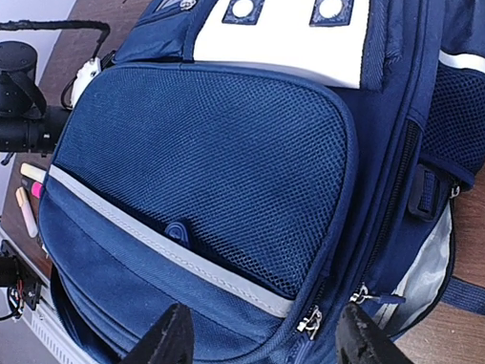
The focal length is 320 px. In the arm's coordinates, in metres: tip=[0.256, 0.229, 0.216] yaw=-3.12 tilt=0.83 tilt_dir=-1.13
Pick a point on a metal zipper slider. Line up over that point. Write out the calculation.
Metal zipper slider: at (308, 325)
Spot straight below the gripper: (298, 303)
Offset right in the image ≈ 0.002 m
Offset up in the image ≈ -0.012 m
Image right, in the arm's axes = (cos(yaw), sin(yaw)) = (cos(-3.12), sin(-3.12)) = (-1.000, -0.022)
Image up, in the arm's axes = (-sin(yaw), cos(yaw)) = (0.022, -1.000)
Move = offset right · image right + offset up · image up = 0.002 · (-1.000, -0.022) + (-0.012) · (0.022, -1.000) = (-0.002, 0.012) m
Target = tip + move = (0.256, 0.229) + (-0.002, 0.012) = (0.254, 0.241) m
Distance to move = √((-0.002)² + 0.012²) = 0.012 m
Lined up already (within 0.02 m)? 0.012 < 0.02, so yes
